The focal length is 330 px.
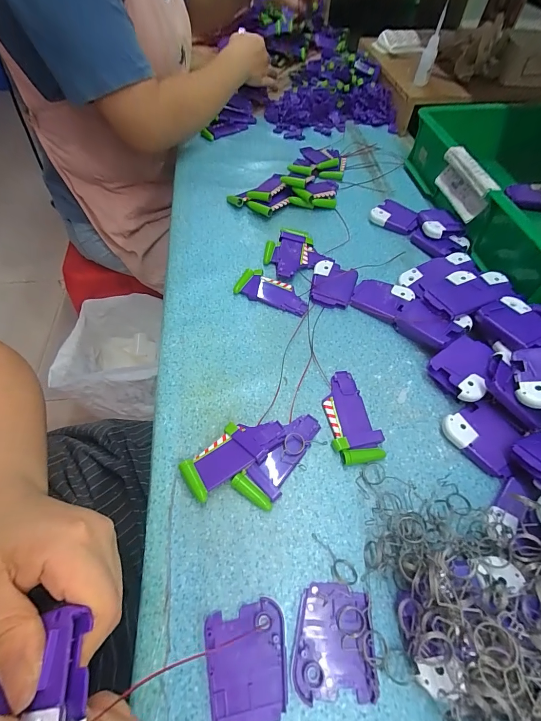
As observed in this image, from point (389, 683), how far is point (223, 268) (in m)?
0.408

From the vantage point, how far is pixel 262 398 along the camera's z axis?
1.062ft

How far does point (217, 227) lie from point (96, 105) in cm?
29.1

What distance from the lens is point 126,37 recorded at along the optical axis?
457 millimetres

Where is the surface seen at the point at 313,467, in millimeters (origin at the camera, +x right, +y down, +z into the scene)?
(36, 93, 288)

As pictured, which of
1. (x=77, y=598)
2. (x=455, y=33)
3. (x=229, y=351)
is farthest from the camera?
(x=455, y=33)

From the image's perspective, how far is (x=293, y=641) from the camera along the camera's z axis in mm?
224

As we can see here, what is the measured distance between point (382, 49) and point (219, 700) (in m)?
0.969

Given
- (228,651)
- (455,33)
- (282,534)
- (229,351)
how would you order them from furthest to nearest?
(455,33) > (229,351) > (282,534) > (228,651)

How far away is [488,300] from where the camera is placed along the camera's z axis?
342 millimetres

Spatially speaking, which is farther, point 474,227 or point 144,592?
point 474,227

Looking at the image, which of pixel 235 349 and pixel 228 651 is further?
pixel 235 349

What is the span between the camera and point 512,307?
0.340 metres

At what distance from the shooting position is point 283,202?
19.03 inches

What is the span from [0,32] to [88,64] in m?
0.177

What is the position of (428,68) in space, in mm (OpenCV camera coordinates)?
(269, -499, 579)

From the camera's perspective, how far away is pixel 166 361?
344 mm

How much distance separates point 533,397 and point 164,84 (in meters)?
0.620

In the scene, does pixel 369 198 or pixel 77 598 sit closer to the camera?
pixel 77 598

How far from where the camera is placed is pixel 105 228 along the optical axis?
0.679 meters

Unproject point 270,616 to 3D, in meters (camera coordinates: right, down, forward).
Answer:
(-0.001, 0.174, 0.226)

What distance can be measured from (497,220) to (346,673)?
0.474 meters

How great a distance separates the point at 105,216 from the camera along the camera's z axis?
26.47 inches
